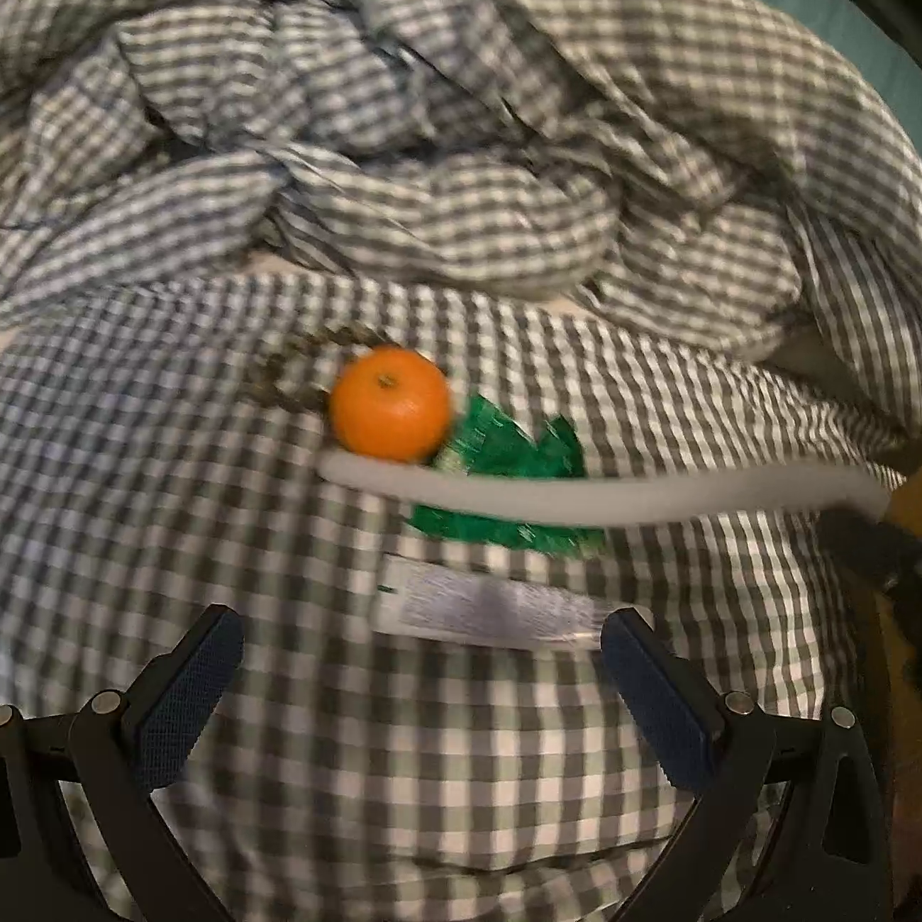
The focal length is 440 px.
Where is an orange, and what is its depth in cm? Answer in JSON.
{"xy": [388, 408], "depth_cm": 18.5}
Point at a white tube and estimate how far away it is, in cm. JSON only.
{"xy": [337, 465], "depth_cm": 19.5}
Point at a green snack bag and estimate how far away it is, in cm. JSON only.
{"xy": [486, 443], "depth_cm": 19.5}
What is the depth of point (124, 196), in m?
0.213
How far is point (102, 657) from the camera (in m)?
0.131
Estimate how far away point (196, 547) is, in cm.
16.6
